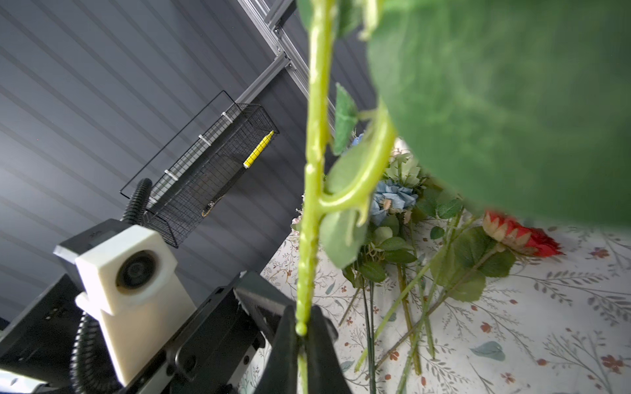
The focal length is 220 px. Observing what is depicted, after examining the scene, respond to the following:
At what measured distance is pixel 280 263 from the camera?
0.671 metres

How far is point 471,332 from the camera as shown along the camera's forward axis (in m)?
0.294

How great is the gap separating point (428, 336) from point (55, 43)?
2.904 ft

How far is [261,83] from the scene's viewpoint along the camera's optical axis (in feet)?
2.226

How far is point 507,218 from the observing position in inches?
11.25

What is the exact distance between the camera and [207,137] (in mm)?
621

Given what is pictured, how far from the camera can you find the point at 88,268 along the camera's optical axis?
0.317ft

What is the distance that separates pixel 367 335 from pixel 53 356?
1.162ft

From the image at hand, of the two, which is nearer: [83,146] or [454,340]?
[454,340]

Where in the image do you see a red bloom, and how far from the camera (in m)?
[522,236], 0.275 m

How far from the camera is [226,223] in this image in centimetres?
69.5

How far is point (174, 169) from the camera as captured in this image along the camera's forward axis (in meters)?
0.599

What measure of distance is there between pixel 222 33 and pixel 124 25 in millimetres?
228

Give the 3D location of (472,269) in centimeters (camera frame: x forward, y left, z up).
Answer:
(32.0, -24.5, -10.6)

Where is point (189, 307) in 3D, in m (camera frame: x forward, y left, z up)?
(0.159, 0.082, -0.078)

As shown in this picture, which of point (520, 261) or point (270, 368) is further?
point (520, 261)

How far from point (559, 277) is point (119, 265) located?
0.442 metres

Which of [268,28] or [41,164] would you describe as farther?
[268,28]
